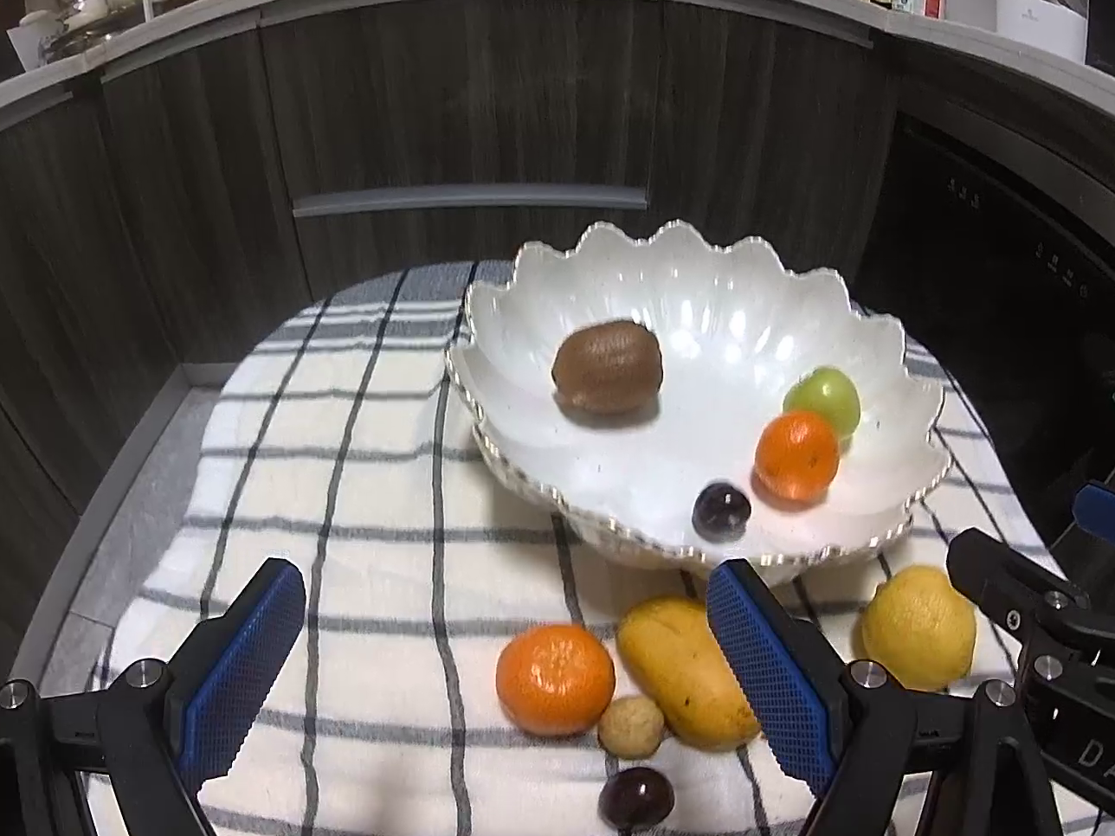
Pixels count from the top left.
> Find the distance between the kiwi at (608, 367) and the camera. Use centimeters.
28.2
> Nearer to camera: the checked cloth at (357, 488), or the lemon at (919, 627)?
lemon
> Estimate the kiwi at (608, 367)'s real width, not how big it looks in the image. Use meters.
0.062
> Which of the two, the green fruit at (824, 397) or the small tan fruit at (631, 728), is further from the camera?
green fruit
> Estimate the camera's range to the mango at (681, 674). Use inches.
6.9
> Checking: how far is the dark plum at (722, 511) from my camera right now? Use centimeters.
23.4
